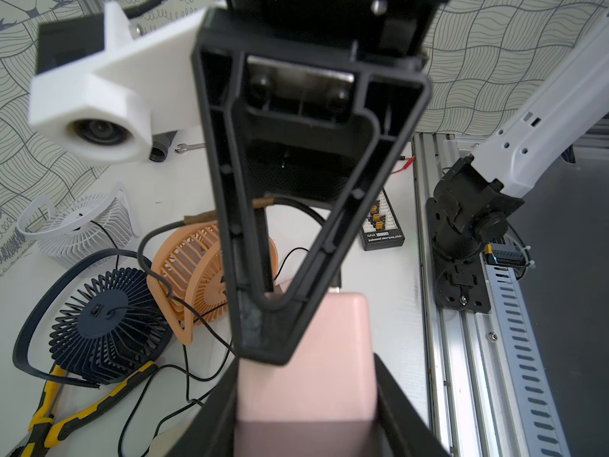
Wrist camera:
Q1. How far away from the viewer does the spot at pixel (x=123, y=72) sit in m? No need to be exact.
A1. About 0.09 m.

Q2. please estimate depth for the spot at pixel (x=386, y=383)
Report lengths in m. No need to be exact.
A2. About 0.08 m.

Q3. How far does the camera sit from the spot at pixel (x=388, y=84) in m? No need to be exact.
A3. About 0.06 m.

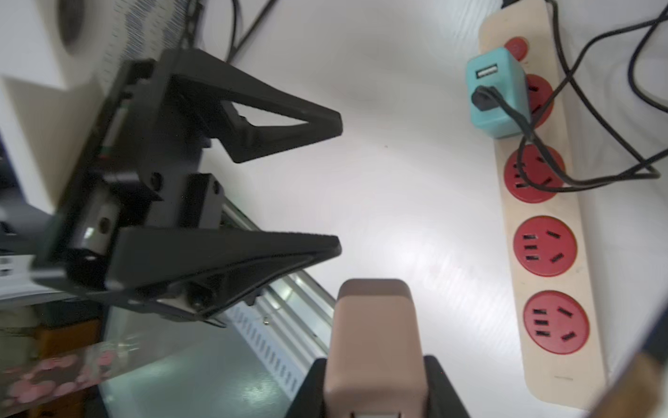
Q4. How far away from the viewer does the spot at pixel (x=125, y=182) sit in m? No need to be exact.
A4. About 0.14 m.

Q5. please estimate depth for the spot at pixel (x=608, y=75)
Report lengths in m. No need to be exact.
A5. About 0.19 m.

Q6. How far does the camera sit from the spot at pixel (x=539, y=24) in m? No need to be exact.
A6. About 0.19 m.

